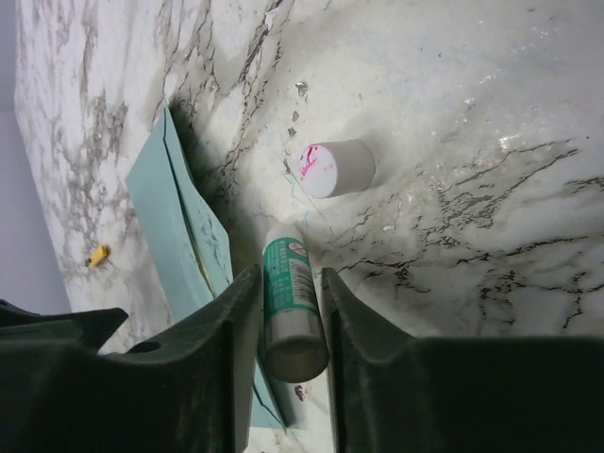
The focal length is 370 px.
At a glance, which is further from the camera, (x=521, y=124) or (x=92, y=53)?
(x=92, y=53)

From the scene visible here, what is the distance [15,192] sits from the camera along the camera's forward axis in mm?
746

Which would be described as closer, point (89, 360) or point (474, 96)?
point (89, 360)

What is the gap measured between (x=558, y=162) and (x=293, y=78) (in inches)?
4.24

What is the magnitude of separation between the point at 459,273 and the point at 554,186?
0.04 meters

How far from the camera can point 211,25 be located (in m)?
0.20

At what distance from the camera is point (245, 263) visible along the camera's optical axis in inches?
8.55

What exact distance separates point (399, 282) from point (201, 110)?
6.14 inches

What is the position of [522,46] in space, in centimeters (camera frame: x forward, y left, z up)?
(9.7, -5.8, 4.9)

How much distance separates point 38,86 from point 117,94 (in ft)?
1.12

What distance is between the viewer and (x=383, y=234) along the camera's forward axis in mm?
142

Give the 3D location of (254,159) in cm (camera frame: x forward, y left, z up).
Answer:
(19.2, 2.6, 3.6)

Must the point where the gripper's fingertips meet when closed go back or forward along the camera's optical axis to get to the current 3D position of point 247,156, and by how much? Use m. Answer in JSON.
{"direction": "forward", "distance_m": 0.046}

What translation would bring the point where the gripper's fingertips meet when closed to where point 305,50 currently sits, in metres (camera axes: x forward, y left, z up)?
(0.004, -0.006, 0.094)

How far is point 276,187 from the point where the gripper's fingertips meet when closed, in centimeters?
5.4

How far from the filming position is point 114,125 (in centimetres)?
33.6

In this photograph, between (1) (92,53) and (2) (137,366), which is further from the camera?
(1) (92,53)

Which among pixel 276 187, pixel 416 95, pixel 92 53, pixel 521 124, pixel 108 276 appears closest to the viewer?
pixel 521 124

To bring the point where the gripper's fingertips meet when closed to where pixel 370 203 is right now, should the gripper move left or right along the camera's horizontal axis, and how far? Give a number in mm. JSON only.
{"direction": "right", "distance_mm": 31}

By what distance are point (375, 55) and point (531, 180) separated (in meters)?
0.07

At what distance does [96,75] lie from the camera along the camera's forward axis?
13.59 inches

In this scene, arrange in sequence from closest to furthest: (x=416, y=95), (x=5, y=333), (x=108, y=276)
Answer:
(x=416, y=95) < (x=5, y=333) < (x=108, y=276)

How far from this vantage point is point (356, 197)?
0.15 meters

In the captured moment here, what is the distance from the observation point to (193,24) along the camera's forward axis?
209 mm

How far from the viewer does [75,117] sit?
425 mm

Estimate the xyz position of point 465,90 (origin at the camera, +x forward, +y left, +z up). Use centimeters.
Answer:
(11.0, -4.8, 4.2)

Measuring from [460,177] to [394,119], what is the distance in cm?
3.1
